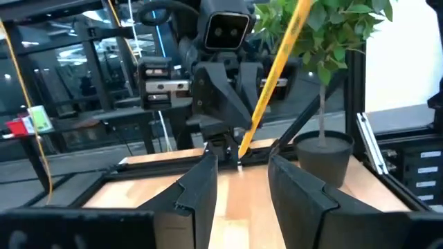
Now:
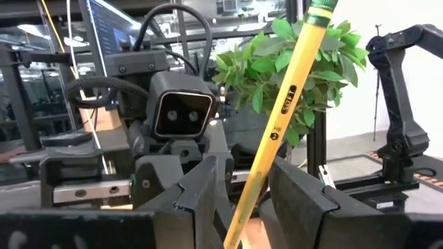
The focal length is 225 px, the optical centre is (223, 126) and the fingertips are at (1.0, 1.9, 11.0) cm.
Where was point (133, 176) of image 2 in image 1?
[193, 76]
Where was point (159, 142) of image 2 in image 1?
[208, 53]
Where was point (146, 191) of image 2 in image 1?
[201, 87]
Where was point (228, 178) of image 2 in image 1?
[258, 83]
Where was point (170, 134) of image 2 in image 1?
[216, 47]
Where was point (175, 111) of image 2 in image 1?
[220, 28]
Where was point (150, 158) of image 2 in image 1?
[204, 64]
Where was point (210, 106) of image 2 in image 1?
[247, 24]
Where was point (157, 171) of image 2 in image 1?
[209, 74]
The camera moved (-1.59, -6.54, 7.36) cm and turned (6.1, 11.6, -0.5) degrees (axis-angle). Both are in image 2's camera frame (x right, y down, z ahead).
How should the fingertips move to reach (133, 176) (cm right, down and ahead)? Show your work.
Match in image 1: (193, 76)
Lens distortion: small
Corrected for the turn = (193, 76) rotated by (-6.1, -11.6, 0.5) degrees = (146, 98)
Disparity in y = 98 - 176 = -78 px
Pixels from centre = 98 - 126 = -28 px
Depth = (focal length · move down - pixels from centre · move ahead) / disparity = (225 · (-6.54) - (-28) · 7.36) / (-78) = (-1471.5 - (-206.08)) / (-78) = -1265.42 / (-78) = 16.2 cm
Right of the camera = (x - centre x) · depth / focal length = (133 - 223) · 16.2 / 225 = -6.5 cm
Down from the camera = (y - centre y) · depth / focal length = (176 - 126) · 16.2 / 225 = 3.6 cm
Offset = (right, down, depth) - fingertips = (-6.5, 3.6, 16.2) - (1.0, 1.9, 11.0) = (-7.5, 1.7, 5.2) cm
Between the fingers? no
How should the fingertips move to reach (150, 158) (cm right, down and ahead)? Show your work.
Match in image 1: (204, 64)
Lens distortion: small
Corrected for the turn = (204, 64) rotated by (-6.1, -11.6, 0.5) degrees = (158, 87)
Disparity in y = 87 - 158 = -71 px
Pixels from centre = 87 - 126 = -39 px
Depth = (focal length · move down - pixels from centre · move ahead) / disparity = (225 · (-6.54) - (-39) · 7.36) / (-71) = (-1471.5 - (-287.04)) / (-71) = -1184.46 / (-71) = 16.7 cm
Right of the camera = (x - centre x) · depth / focal length = (150 - 223) · 16.7 / 225 = -5.4 cm
Down from the camera = (y - centre y) · depth / focal length = (158 - 126) · 16.7 / 225 = 2.4 cm
Offset = (right, down, depth) - fingertips = (-5.4, 2.4, 16.7) - (1.0, 1.9, 11.0) = (-6.4, 0.5, 5.7) cm
Between the fingers? no
